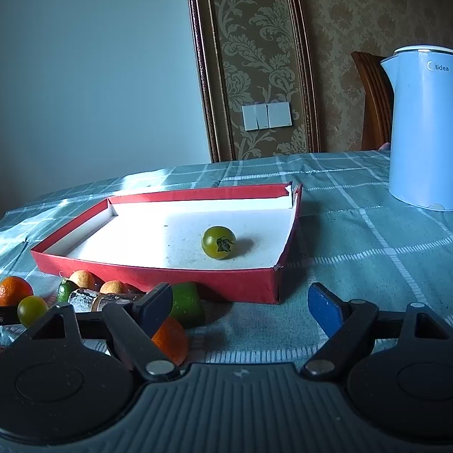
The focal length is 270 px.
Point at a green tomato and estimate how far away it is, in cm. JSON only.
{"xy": [218, 243], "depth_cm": 26.2}
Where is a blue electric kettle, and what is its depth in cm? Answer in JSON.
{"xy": [436, 159], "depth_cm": 29.2}
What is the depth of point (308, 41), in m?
0.843
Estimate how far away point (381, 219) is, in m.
0.313
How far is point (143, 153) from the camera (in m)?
0.930
